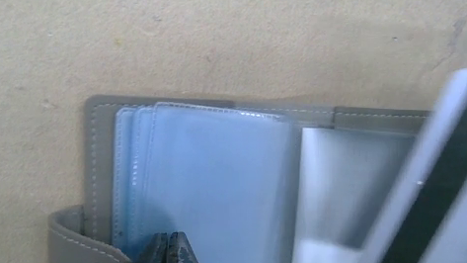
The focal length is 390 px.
The grey card holder @ (204, 173) sits 3.0 centimeters from the gripper's fingertips.
The credit card @ (441, 222) sits 9.5 centimeters from the gripper's fingertips.
